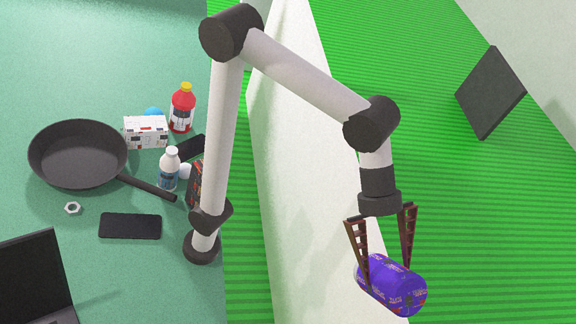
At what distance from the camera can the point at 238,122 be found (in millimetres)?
2326

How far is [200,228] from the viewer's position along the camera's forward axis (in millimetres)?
1005

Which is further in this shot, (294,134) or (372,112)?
(294,134)

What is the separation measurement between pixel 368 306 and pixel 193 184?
1.703 feet

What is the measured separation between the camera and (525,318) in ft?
6.756

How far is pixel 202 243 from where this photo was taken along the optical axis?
3.511 ft

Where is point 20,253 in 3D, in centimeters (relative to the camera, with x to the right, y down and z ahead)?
(-50.1, 17.1, 83.8)

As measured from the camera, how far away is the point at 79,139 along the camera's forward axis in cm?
124.2

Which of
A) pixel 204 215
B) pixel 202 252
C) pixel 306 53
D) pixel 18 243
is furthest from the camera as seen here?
pixel 306 53

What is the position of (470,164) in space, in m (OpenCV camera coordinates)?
(1.085, 0.013, 2.666)

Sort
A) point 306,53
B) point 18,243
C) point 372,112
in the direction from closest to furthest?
point 372,112, point 18,243, point 306,53

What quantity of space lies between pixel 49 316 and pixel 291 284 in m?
0.810

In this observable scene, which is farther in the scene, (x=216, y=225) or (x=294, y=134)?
(x=294, y=134)

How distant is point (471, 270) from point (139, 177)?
165.3 cm

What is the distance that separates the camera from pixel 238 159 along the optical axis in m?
2.167

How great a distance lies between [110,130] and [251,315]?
87.8 centimetres

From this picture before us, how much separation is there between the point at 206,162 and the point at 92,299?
420 millimetres

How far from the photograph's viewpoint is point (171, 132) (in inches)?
53.54

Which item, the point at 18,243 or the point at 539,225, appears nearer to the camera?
the point at 18,243

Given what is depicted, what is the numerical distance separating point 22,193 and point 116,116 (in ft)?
1.146

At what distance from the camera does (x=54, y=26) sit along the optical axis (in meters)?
1.506

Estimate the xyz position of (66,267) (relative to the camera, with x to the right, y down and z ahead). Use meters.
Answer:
(-0.502, 0.240, 1.017)

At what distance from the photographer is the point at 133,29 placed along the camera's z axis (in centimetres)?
161.4
